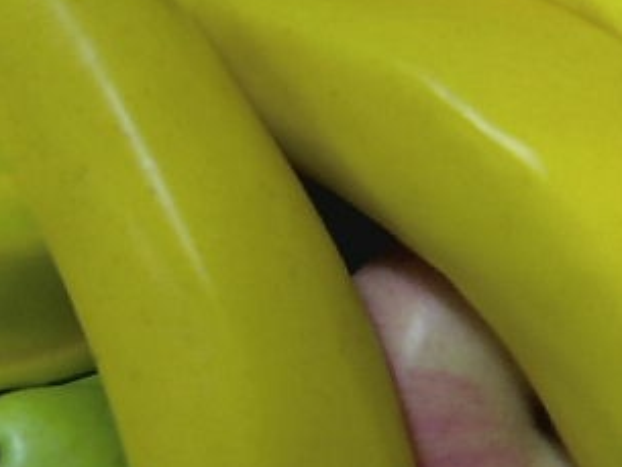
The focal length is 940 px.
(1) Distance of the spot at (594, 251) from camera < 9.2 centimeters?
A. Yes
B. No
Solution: B
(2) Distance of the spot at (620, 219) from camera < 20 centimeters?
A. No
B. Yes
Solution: B
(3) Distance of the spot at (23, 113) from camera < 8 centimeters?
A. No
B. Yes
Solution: A
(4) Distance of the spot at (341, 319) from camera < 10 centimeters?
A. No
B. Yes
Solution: A
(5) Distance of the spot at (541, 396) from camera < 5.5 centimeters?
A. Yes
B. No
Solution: B
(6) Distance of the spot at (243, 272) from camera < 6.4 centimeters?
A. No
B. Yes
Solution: A
